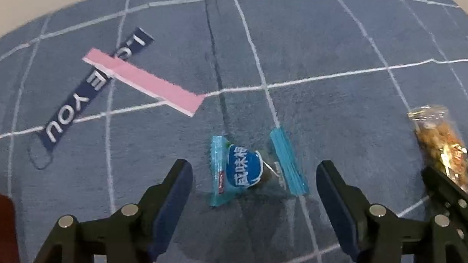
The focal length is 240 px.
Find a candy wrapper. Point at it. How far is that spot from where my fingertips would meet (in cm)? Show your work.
Where the fingertips would meet: pixel (252, 160), depth ≈ 13.1 cm
Candy wrapper: pixel (239, 171), depth ≈ 12.4 cm
Forward = object depth − fingertip depth = 12.4 − 13.1 = -0.7 cm
Right of the fingertips ≈ -0.7 cm
Down from the fingertips ≈ 0.4 cm
Straight-line distance = √(forward² + right² + down²) = √((-0.7)² + (-0.7)² + 0.4²) = 1.1 cm
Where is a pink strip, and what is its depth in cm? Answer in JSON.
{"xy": [179, 98], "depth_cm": 16.6}
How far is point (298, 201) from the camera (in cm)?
13.7
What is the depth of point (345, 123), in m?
0.17
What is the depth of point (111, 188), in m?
0.13
